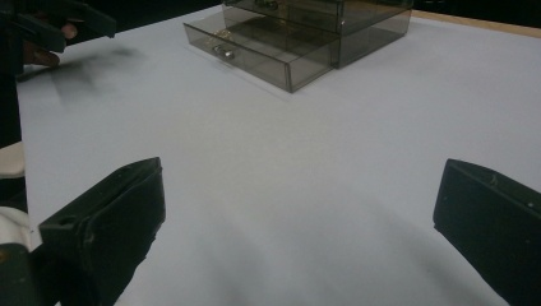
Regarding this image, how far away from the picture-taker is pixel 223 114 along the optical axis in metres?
0.260

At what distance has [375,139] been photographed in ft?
0.697

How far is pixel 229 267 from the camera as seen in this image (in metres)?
0.147

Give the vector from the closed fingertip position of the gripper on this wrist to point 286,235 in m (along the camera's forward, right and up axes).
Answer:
(0.046, 0.001, -0.041)

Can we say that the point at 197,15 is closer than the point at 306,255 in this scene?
No

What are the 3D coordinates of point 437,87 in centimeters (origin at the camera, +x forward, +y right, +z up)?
(25.9, 15.7, 6.2)

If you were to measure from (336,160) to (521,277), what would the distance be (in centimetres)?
13.7

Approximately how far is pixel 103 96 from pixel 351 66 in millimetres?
281

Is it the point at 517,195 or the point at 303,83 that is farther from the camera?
the point at 303,83

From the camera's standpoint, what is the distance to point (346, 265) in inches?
5.57

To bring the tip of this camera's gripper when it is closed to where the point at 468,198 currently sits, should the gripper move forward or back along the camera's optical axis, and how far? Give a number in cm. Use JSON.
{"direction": "back", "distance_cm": 3.5}

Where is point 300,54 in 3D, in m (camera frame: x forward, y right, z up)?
(0.336, 0.037, 0.119)

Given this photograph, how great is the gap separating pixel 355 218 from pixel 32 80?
1.451 ft

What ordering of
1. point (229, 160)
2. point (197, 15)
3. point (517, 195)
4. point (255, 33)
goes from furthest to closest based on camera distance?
1. point (197, 15)
2. point (255, 33)
3. point (229, 160)
4. point (517, 195)

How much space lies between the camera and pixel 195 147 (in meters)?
0.227

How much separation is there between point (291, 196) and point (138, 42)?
0.404 m

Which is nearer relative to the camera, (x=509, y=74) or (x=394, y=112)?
(x=394, y=112)

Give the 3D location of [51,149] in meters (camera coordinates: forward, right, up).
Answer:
(0.245, -0.194, 0.003)

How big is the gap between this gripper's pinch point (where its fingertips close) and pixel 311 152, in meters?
0.099

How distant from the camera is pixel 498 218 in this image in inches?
2.74

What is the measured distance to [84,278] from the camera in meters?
0.056

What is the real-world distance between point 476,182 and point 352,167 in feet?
0.389

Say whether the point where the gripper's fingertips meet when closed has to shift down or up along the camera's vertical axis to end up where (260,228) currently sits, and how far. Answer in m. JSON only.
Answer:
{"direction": "down", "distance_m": 0.038}

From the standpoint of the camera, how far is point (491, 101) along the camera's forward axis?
0.771 feet

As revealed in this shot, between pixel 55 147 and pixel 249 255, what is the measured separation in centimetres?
21.4

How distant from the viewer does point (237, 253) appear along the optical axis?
0.502 feet

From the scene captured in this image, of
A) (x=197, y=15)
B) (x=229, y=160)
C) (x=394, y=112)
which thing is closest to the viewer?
(x=229, y=160)
